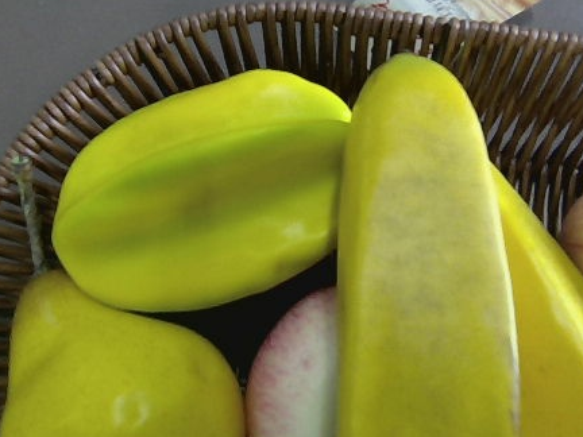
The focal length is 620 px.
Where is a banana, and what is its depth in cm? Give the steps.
Position in the image: (427, 436)
Edges: (339, 296), (510, 296)
Span in the image = 510 - 339 = 171 px
True span ≈ 3.7 cm
Depth = focal length · true span / span in the image = 620 · 3.7 / 171 = 13.4 cm
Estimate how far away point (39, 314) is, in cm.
18.9
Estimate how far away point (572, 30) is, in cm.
25.0
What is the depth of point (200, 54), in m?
0.219
